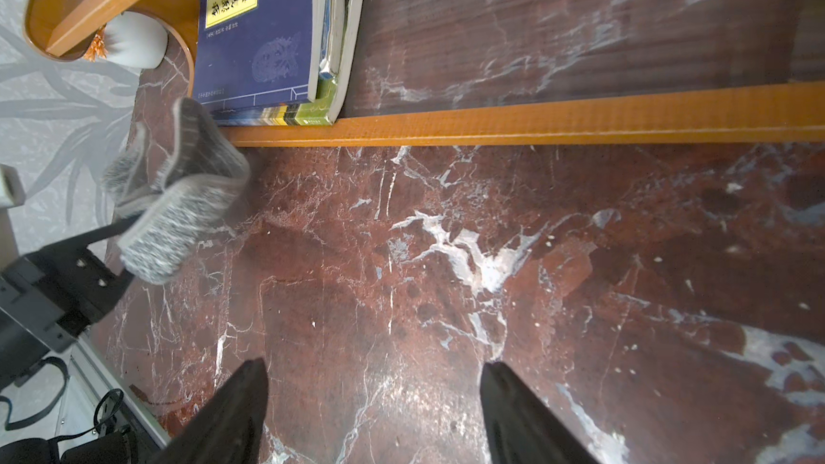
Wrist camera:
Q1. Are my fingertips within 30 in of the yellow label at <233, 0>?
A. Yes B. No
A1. A.

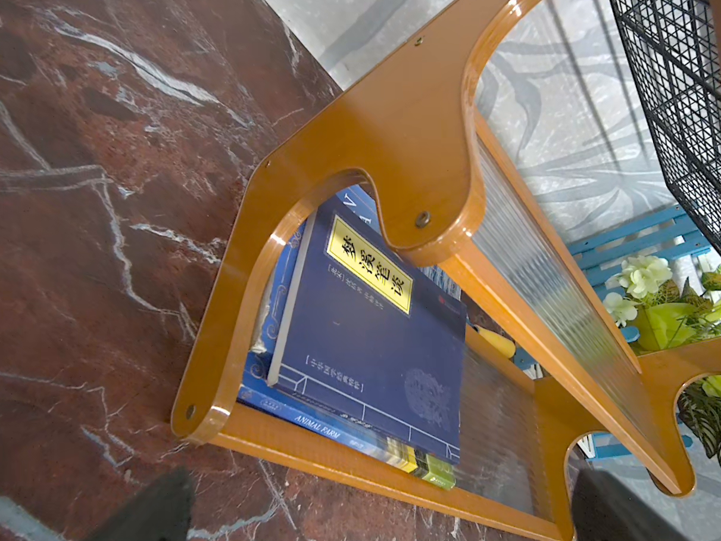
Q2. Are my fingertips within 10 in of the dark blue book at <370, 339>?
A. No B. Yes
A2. B.

